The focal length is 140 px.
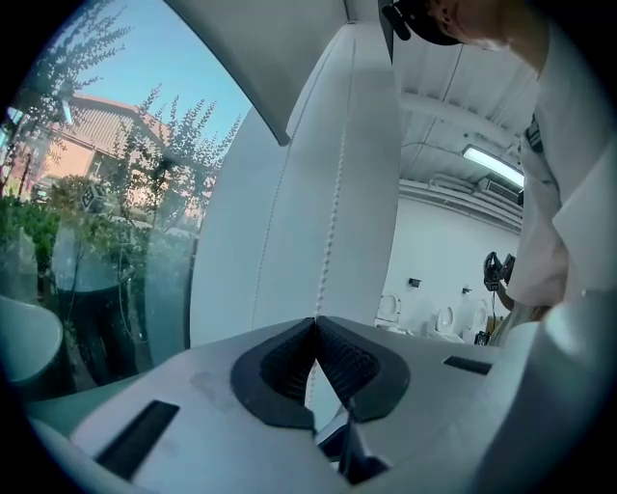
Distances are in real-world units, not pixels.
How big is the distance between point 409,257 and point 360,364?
2.533m

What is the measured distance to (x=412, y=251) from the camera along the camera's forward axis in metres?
2.047

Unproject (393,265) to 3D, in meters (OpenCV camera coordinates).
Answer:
(1.333, 0.295, 2.106)

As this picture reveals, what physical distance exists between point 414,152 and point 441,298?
7.287ft

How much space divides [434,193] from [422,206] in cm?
39.0

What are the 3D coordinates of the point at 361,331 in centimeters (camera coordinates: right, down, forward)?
(3.0, 4.9, 7.5)

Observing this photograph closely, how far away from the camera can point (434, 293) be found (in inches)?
71.95

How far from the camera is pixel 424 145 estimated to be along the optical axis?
4.307 ft

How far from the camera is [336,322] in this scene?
89 mm

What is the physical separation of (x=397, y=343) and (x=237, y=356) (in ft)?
0.247

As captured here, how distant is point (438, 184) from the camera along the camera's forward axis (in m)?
1.607

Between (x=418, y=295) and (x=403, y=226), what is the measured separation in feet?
3.757

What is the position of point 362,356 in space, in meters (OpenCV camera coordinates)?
(0.026, 0.053, 0.058)

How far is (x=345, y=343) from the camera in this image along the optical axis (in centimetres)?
6.9

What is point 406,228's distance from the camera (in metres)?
2.124

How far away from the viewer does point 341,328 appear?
80mm

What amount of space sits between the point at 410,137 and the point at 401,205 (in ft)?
3.689

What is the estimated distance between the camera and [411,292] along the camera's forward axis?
1.950 m
